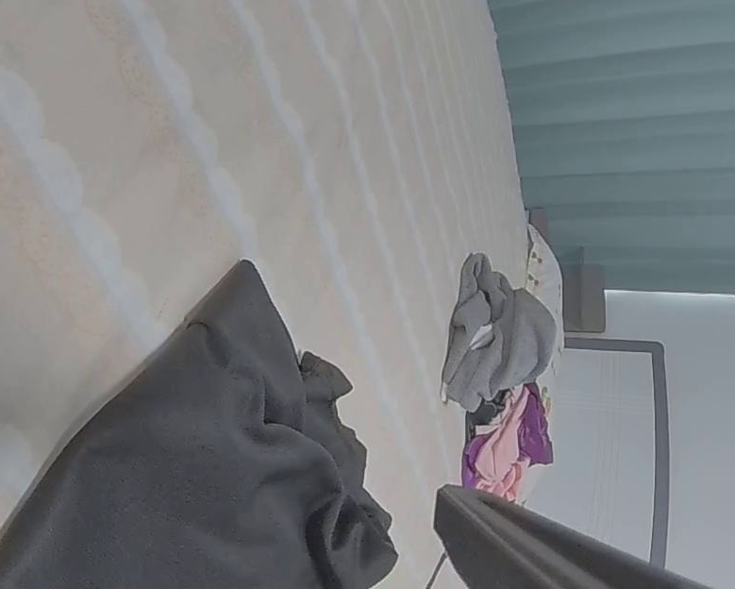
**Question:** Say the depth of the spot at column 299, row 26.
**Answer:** Estimated at 11.3 inches.

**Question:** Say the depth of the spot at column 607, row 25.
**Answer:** Estimated at 53.7 inches.

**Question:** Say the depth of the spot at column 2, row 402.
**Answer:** Estimated at 5.0 inches.

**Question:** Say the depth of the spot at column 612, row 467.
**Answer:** Estimated at 53.9 inches.

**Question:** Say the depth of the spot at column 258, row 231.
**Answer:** Estimated at 10.0 inches.

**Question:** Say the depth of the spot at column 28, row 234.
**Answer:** Estimated at 5.3 inches.

